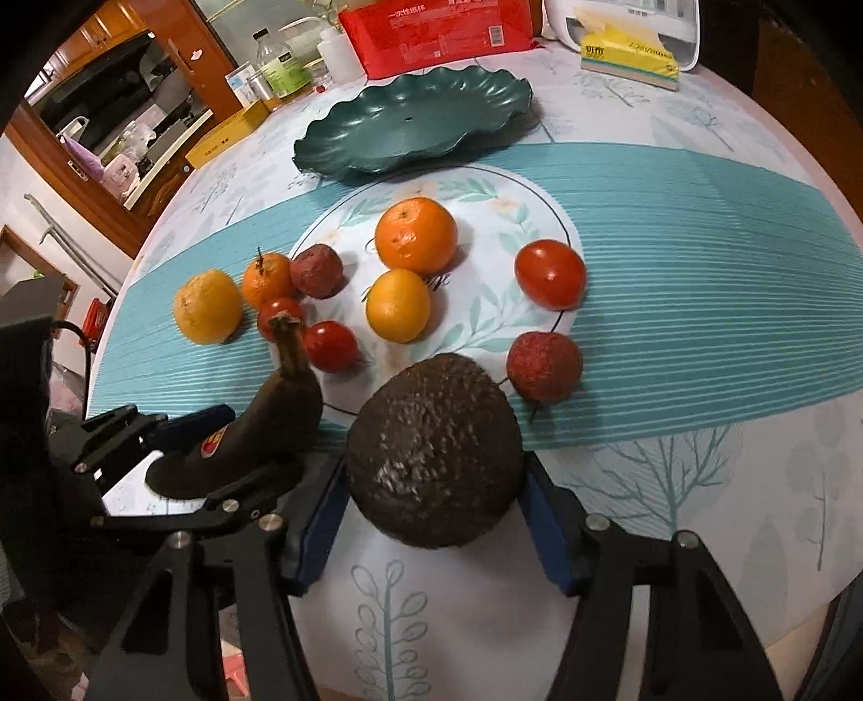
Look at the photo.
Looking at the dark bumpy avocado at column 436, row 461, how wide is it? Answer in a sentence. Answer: The dark bumpy avocado at column 436, row 461 is approximately 5.9 centimetres in width.
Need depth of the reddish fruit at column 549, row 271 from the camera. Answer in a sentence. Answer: Looking through the camera, the reddish fruit at column 549, row 271 is about 13.5 centimetres away.
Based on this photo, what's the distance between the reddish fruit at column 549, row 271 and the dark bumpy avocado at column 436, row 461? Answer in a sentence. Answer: distance from the reddish fruit at column 549, row 271 to the dark bumpy avocado at column 436, row 461 is roughly 9.8 centimetres
